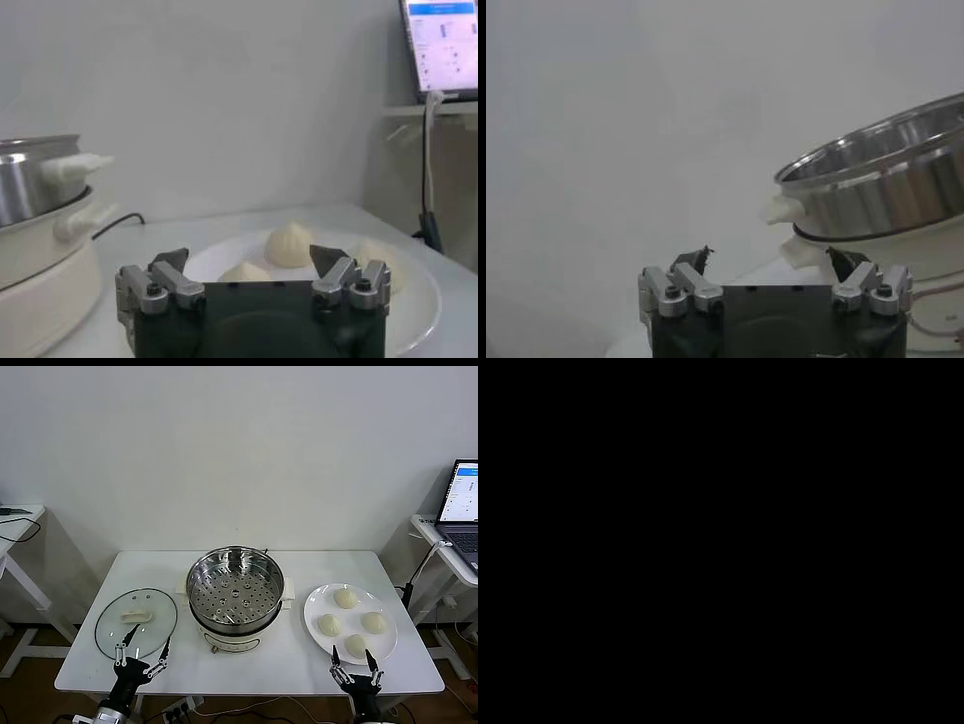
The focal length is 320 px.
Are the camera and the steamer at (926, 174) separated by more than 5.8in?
yep

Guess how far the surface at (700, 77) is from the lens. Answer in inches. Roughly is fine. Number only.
27

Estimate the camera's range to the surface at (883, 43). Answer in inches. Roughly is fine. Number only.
30

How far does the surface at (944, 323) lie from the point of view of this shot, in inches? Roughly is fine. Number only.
11

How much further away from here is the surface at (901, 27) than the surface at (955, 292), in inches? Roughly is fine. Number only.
19

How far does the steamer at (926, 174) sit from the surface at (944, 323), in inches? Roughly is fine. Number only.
6

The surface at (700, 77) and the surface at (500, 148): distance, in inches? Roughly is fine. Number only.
16

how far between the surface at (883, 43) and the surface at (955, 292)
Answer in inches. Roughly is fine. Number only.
27

